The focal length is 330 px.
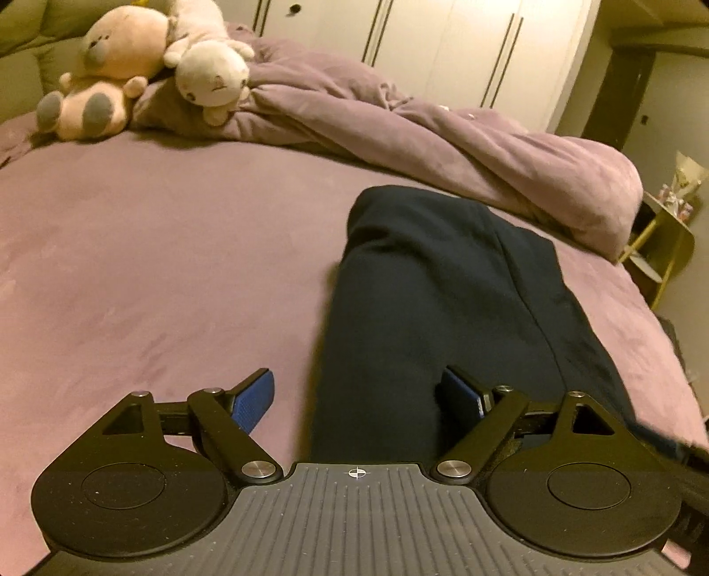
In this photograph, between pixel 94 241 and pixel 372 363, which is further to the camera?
pixel 94 241

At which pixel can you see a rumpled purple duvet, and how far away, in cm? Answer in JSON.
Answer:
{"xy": [443, 142], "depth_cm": 64.2}

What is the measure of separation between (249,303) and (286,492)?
0.901 ft

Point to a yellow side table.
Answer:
(665, 239)

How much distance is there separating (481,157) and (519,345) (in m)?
0.580

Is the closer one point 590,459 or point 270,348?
point 590,459

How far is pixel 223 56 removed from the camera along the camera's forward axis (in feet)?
1.657

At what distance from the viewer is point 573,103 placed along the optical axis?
2610mm

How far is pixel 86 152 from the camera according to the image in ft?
1.668

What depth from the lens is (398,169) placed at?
2.163 ft

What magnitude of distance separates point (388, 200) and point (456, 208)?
0.060 metres

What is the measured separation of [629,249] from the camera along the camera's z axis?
59.66 inches

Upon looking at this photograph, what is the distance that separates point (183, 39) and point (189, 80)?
15.4cm

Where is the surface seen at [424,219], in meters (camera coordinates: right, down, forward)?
(0.056, -0.059, 0.257)

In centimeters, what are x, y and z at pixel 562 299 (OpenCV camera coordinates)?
(17.2, 0.6, 23.5)

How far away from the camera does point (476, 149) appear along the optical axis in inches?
24.62

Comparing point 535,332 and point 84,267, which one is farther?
point 84,267

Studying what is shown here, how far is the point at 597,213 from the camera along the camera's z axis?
574mm

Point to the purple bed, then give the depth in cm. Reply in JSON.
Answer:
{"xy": [155, 265], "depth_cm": 31.9}

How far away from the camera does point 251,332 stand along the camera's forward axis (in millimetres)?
287

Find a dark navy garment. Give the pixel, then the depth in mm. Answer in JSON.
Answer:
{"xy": [434, 288], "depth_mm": 211}
